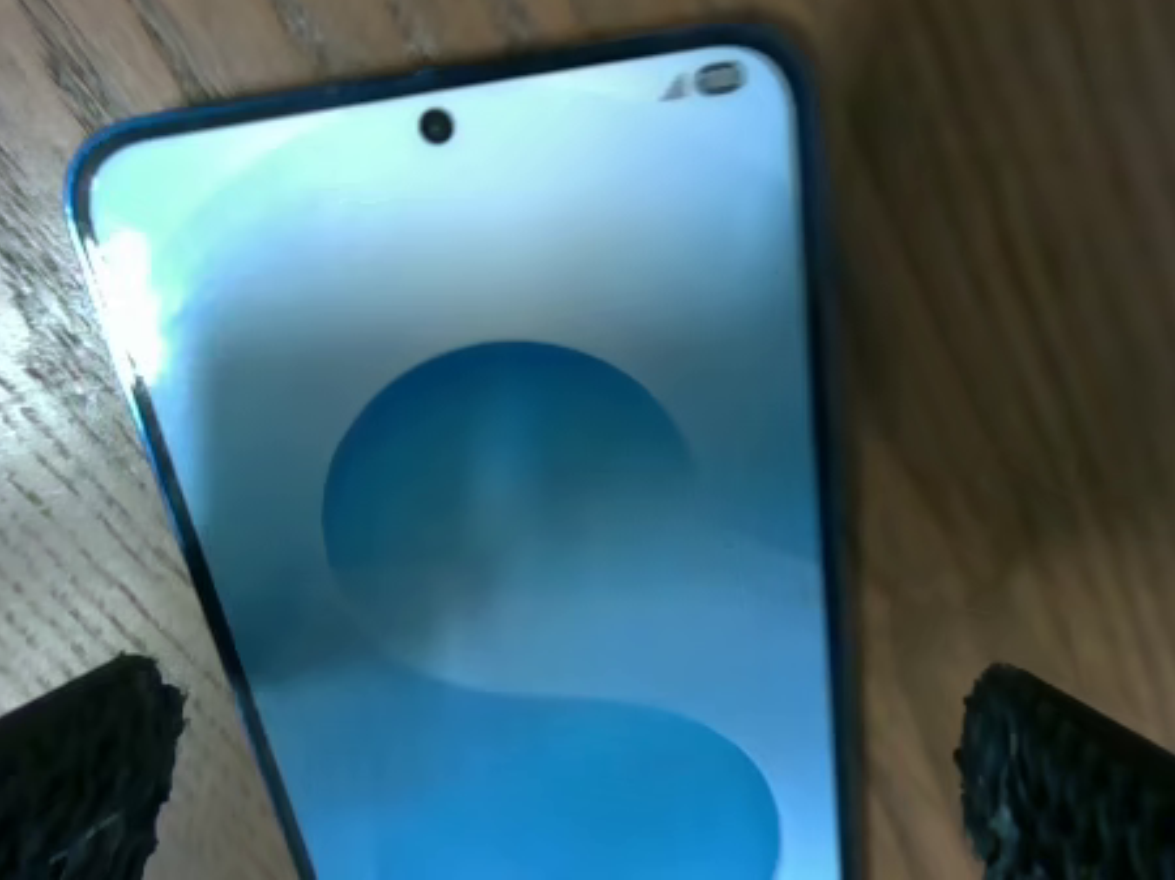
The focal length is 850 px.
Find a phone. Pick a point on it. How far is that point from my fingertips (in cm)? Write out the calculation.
Where the fingertips would meet: at (567, 712), depth ≈ 9.5 cm
Phone: at (455, 280), depth ≈ 9.3 cm
Ahead = object depth − fingertip depth = 9.3 − 9.5 = -0.2 cm
Right of the fingertips ≈ -1.2 cm
Down from the fingertips ≈ -4.8 cm
Total distance = √(ahead² + right² + down²) = √((-0.2)² + (-1.2)² + (-4.8)²) = 5.0 cm
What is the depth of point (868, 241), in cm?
10.1
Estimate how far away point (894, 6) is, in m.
0.093
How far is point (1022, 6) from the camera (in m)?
0.094
